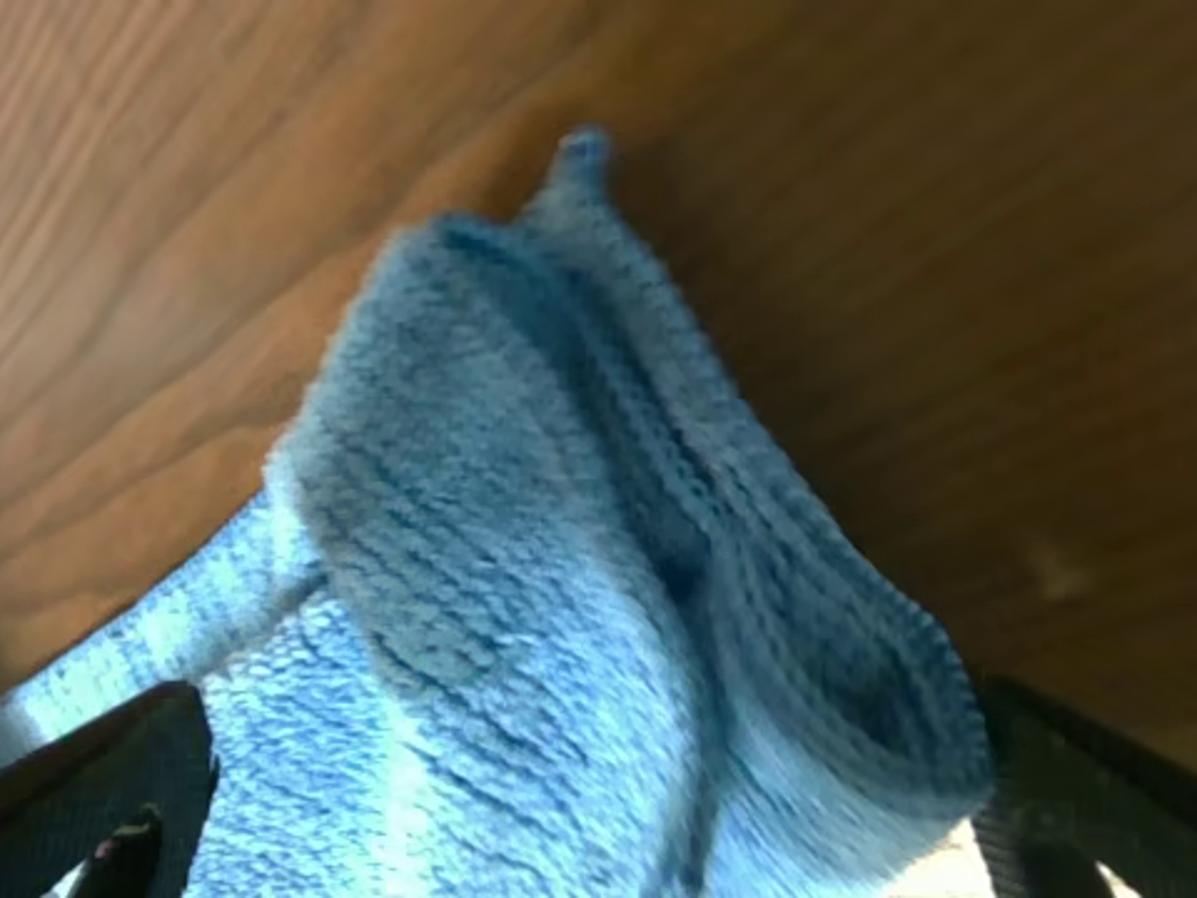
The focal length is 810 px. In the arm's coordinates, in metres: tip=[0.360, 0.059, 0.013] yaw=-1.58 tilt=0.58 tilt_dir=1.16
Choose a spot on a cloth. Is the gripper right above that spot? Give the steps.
Cloth: at (572, 674)
Where the gripper would land: (602, 719)
Offset right in the image ≈ -0.004 m
Offset up in the image ≈ 0.004 m
Image right, in the arm's axes = (cos(yaw), sin(yaw)) = (cos(-1.58), sin(-1.58)) = (-0.009, -1.000)
Image up, in the arm's axes = (-sin(yaw), cos(yaw)) = (1.000, -0.009)
Move = offset right * image right + offset up * image up = -0.004 * (-0.009, -1.000) + 0.004 * (1.000, -0.009) = (0.004, 0.004) m
Target = tip + move = (0.360, 0.059) + (0.004, 0.004) = (0.364, 0.063) m
Length of the move = sqrt(0.004^2 + 0.004^2) = 0.006 m
Lined up (within 0.02 m)? 0.006 < 0.02, so yes
